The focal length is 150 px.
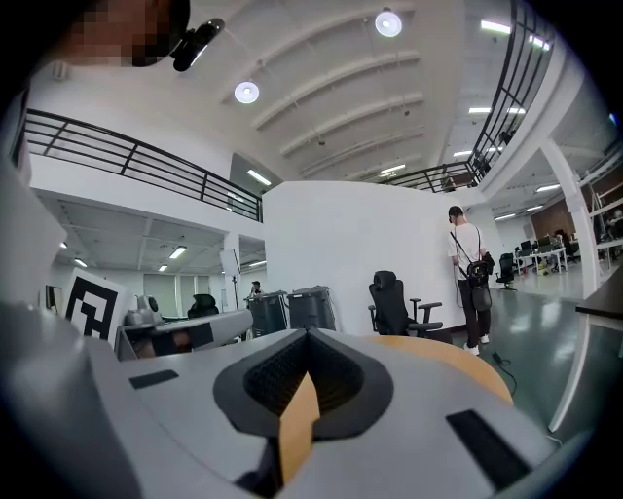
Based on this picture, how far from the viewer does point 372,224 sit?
2390mm

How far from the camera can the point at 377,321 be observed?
1875 mm

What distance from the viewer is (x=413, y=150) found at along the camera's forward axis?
5.006 meters

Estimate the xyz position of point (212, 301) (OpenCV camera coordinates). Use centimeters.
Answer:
(-116.5, 56.6, 154.6)

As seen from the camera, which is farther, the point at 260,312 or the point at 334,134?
the point at 334,134

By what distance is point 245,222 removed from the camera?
3057mm

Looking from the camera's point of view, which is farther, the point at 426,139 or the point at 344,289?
the point at 426,139

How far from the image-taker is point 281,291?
2.637 metres

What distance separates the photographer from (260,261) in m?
5.401

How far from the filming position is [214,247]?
365.7 centimetres

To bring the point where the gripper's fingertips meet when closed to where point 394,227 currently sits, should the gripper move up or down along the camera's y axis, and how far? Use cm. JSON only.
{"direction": "up", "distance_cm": 49.9}

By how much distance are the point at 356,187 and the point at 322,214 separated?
84.0cm

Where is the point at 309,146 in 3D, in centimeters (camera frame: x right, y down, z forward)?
(-1.9, -423.7, 503.1)

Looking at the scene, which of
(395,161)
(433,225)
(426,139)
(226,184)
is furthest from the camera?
(395,161)

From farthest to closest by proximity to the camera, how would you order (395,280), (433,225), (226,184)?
1. (226,184)
2. (433,225)
3. (395,280)

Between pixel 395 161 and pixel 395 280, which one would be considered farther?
pixel 395 161

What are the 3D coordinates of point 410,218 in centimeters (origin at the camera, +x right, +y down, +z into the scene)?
(165.7, -58.9, 211.5)

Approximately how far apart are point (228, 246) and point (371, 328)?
3.009m

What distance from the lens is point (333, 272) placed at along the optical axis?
2.594 meters

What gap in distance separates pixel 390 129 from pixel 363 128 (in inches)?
44.37

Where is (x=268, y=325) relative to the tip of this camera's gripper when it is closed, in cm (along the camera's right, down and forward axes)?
(-65.2, 107.0, 207.1)

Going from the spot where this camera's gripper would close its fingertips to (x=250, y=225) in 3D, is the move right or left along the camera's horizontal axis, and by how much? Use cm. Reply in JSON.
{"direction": "left", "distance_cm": 132.2}

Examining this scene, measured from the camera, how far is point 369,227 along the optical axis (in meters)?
2.405

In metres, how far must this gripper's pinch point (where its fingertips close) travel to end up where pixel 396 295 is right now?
1.672

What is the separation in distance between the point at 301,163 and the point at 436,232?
5.844 metres

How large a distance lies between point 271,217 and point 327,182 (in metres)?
1.540

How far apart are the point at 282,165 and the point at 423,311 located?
5.980m
